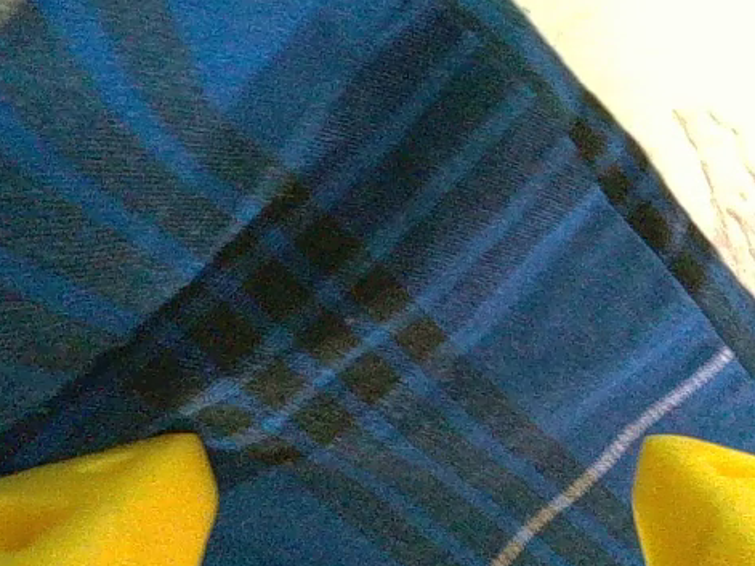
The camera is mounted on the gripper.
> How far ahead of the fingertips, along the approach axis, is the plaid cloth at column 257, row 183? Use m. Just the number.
0.010
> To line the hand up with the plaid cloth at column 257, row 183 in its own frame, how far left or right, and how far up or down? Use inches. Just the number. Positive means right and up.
[-0.9, 1.6]
